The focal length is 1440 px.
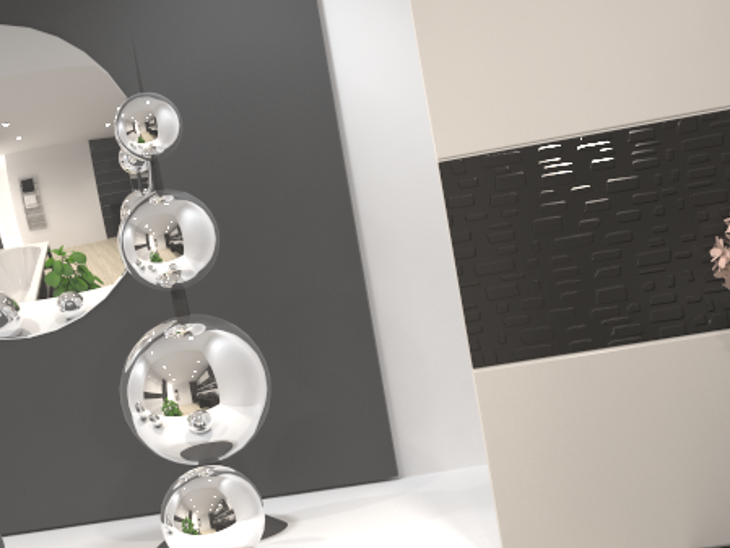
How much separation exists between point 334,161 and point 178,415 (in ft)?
2.10

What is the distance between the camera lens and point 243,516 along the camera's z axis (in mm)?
2168

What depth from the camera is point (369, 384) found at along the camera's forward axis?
109 inches

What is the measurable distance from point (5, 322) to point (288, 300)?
0.57 metres

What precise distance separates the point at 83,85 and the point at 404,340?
2.59 feet

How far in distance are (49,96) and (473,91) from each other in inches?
45.5

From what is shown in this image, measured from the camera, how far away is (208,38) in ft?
9.07

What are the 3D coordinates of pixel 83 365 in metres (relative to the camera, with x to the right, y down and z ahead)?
(-0.56, 0.18, 2.83)

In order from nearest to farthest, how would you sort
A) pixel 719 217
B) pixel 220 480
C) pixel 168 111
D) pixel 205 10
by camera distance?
pixel 719 217 < pixel 220 480 < pixel 168 111 < pixel 205 10

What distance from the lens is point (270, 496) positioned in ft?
9.24

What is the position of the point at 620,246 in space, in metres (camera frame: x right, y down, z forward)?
(0.33, -0.04, 1.89)

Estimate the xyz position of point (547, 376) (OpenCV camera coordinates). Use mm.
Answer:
(239, 135, 1904)

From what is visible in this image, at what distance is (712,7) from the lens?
1.86 metres

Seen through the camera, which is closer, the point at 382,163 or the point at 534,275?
the point at 534,275

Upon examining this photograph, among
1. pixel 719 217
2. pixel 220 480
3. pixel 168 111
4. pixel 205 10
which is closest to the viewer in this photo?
pixel 719 217

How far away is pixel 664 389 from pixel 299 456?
105cm

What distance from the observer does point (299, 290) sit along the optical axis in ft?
9.08

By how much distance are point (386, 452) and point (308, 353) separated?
0.24 meters

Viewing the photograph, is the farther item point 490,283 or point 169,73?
point 169,73

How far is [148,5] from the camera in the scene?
277cm

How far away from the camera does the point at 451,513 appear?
2.38 m

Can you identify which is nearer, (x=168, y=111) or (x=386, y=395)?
(x=168, y=111)

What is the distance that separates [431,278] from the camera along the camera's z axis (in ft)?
9.07
